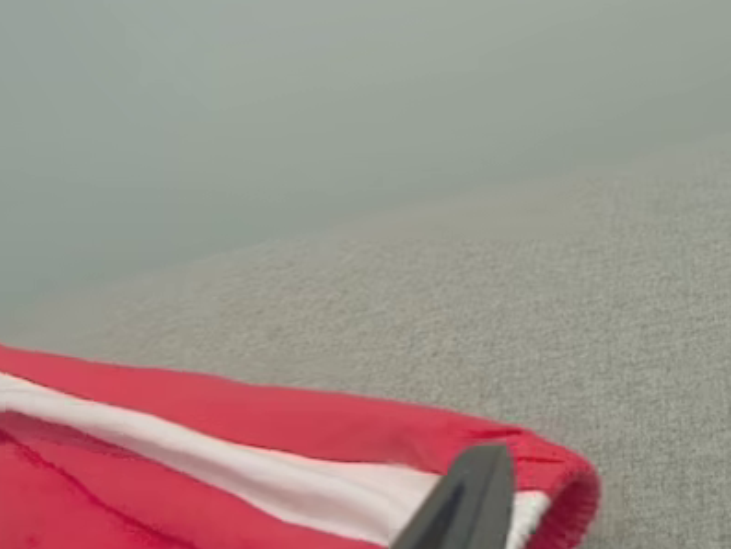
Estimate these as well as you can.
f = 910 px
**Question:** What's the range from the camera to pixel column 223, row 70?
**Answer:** Close to 749 millimeters.

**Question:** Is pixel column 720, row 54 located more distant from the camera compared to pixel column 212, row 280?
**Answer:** yes

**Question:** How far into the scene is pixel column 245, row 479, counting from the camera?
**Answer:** Approximately 223 millimeters.

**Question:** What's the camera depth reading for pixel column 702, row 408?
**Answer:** Roughly 218 millimeters.

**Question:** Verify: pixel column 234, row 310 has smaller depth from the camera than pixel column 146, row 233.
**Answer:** yes

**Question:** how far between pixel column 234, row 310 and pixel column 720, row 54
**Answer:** Best guess: 401 millimeters.

